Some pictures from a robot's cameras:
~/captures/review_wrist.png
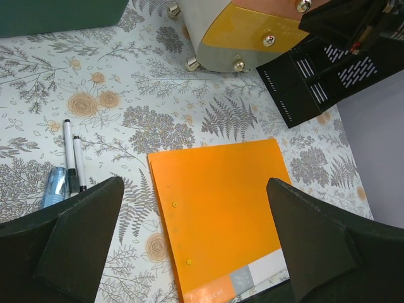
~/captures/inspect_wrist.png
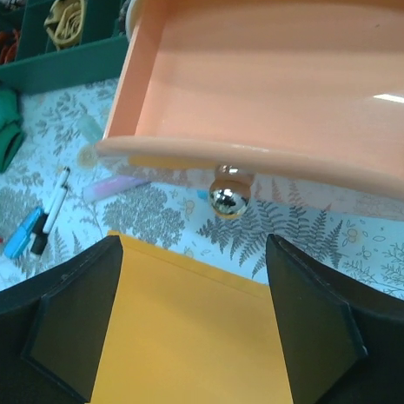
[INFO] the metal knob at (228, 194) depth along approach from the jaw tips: 3.5 cm
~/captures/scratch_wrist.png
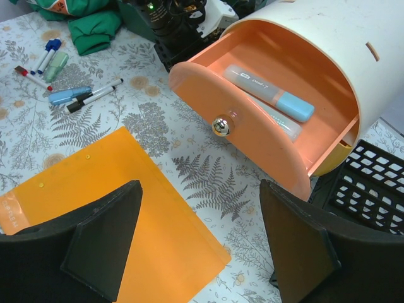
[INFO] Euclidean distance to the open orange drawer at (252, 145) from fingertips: 11.8 cm
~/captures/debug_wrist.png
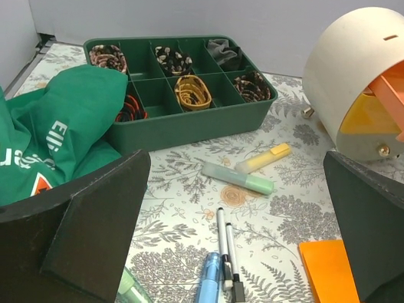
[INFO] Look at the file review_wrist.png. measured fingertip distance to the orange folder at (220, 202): 29.2 cm
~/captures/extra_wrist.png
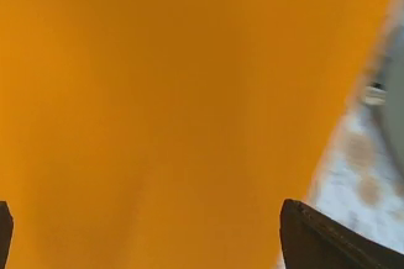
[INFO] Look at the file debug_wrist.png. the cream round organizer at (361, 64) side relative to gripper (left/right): right
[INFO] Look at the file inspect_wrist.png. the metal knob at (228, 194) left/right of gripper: right
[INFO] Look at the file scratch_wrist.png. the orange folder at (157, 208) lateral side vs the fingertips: left
